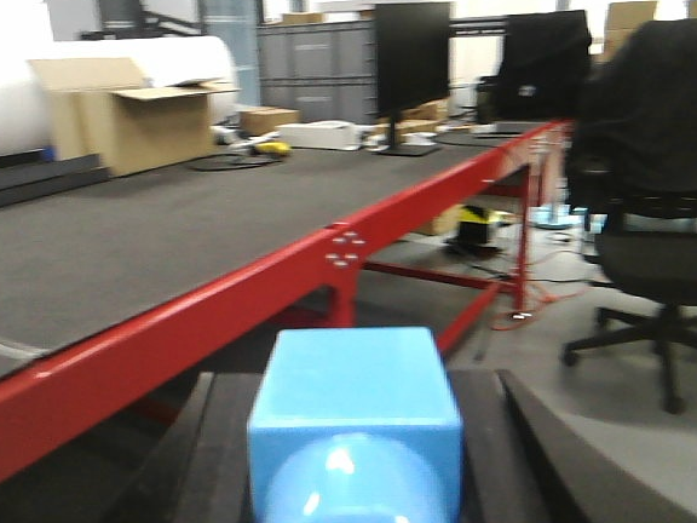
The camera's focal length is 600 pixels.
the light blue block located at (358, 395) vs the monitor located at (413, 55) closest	light blue block
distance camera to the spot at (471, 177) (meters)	1.8
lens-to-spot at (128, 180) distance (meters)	1.8
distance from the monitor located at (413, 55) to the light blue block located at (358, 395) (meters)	1.9
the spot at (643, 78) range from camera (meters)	2.0
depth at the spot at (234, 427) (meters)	0.1
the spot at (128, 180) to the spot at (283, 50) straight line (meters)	1.1
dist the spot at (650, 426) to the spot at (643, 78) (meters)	1.1
